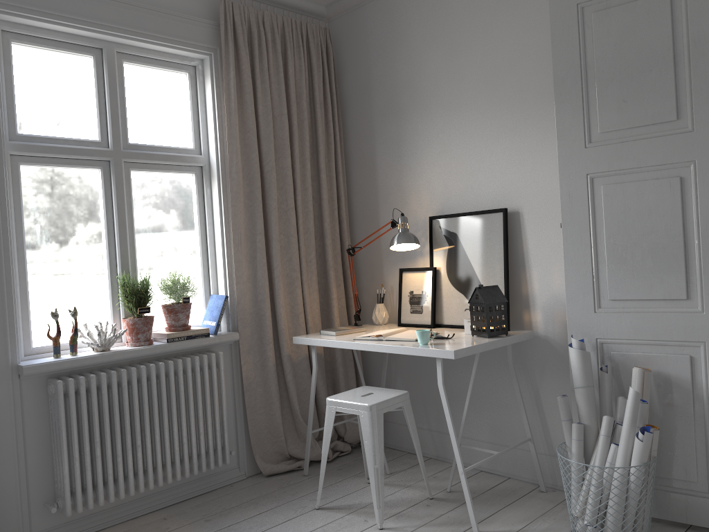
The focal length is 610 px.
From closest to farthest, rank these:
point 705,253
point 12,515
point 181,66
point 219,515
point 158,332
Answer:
1. point 705,253
2. point 12,515
3. point 219,515
4. point 158,332
5. point 181,66

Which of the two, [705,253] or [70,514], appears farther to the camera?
[70,514]

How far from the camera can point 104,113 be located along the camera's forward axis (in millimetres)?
3068

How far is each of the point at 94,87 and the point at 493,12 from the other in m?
2.04

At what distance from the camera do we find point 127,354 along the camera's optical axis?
2.92 meters

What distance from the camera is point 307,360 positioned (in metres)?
3.58

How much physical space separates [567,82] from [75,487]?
2.81 meters

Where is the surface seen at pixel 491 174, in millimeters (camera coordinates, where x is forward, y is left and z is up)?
(3178, -711, 460)

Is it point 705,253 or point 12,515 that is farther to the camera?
point 12,515

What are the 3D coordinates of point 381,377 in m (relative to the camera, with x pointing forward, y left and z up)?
(3.72, -0.17, -0.69)

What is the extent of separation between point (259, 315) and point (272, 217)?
554 millimetres

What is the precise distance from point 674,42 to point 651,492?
5.80 feet

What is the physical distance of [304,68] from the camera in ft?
12.3

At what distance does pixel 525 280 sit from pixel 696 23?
1313mm

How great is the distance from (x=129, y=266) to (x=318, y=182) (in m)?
1.25

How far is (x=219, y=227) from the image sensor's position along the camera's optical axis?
11.2ft

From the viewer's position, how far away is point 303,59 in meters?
3.70

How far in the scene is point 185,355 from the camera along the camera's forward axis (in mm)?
3202

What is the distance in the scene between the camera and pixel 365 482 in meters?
3.25

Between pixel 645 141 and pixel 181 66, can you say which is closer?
pixel 645 141

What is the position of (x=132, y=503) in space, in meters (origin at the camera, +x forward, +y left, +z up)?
(3.00, 1.08, -1.17)

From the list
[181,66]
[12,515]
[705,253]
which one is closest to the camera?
[705,253]

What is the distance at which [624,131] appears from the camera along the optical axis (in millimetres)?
2576
